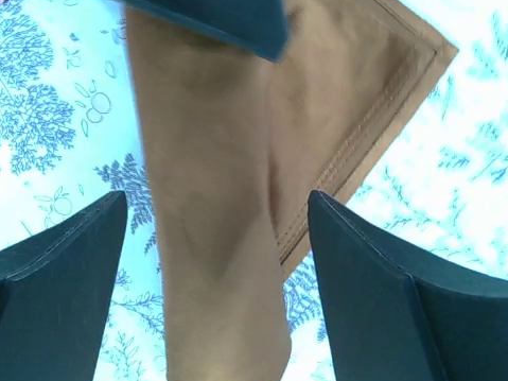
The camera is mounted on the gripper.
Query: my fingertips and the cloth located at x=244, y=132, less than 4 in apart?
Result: Yes.
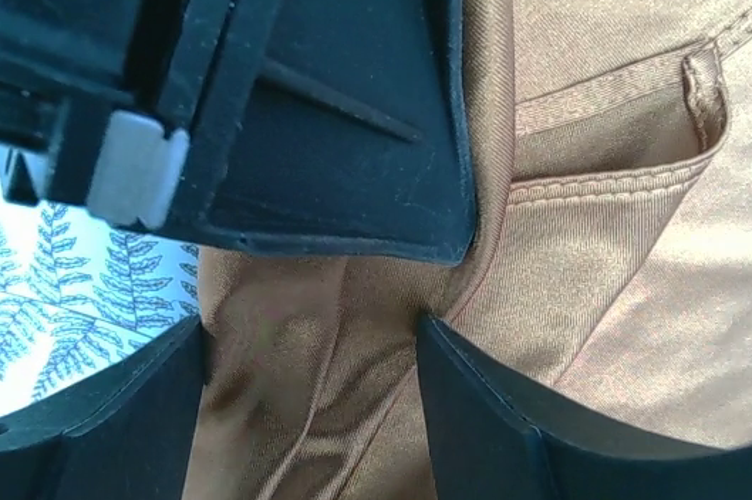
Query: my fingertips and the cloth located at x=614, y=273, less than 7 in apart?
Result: Yes.
